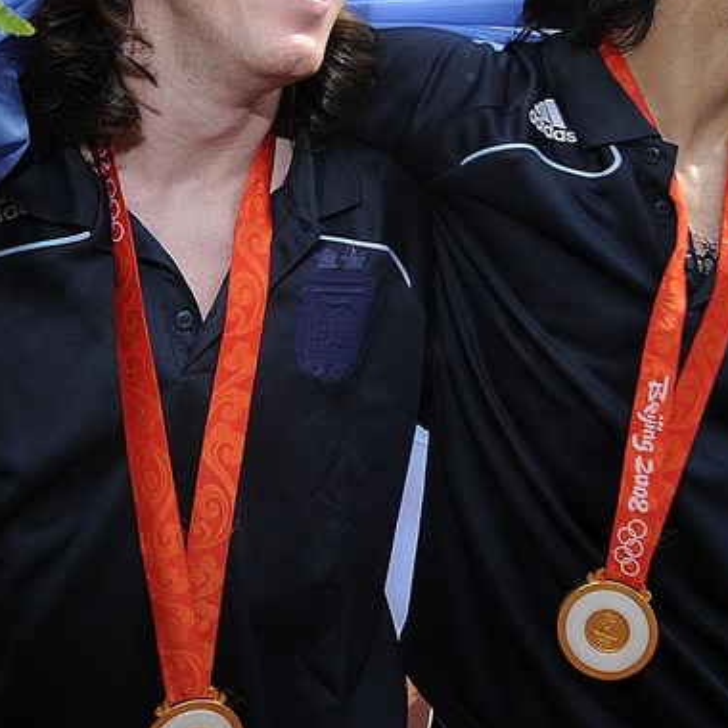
Am I right that the olympic medal disc at (x=606, y=629) is wider than 40 mm? Return JSON. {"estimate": true}
What's the depth of the medal ribbon around neck at (x=663, y=384) in this frame in millimetres? Return JSON. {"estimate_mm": 811}
